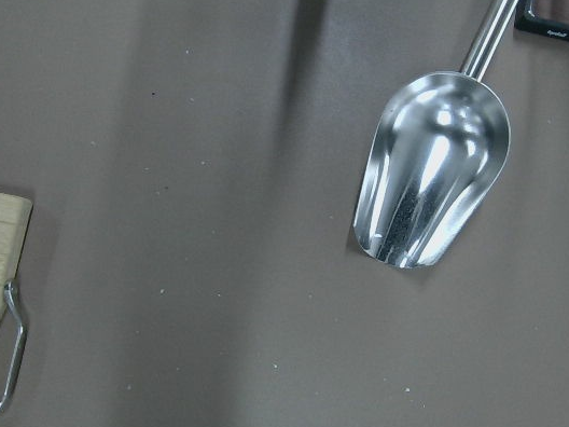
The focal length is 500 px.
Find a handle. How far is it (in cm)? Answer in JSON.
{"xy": [504, 1], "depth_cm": 38.1}
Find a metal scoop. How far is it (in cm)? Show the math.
Pixel: (440, 146)
Endpoints: (393, 97), (509, 131)
Size in the image = √((509 - 393)² + (131 - 97)²) = 121 px
True size ≈ 8.9 cm
Depth = focal length · true size / size in the image = 500 · 8.9 / 121 = 36.8 cm
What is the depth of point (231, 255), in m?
0.387
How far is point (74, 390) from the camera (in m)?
0.368
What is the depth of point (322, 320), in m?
0.386
